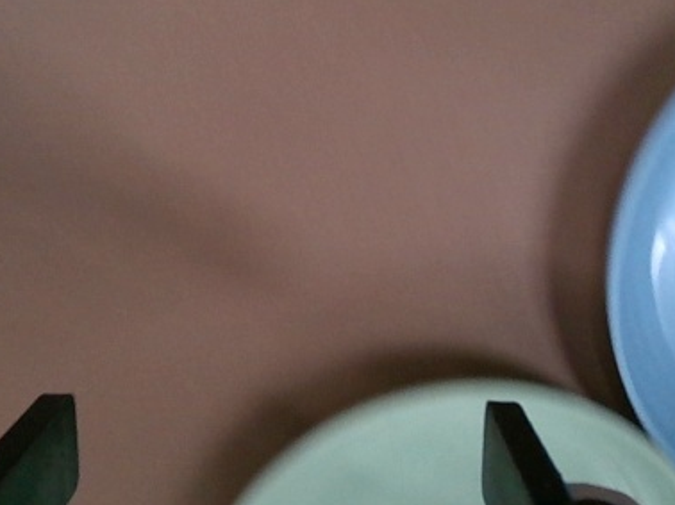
### Need depth of the green plate seen at [377, 489] from the camera. Report lengths in inches. Digits only.
10.2

### how far to strafe and how far to raise or lower to aim at the green plate seen at [377, 489]
Report lengths in inches.
right by 1.2; down by 2.6

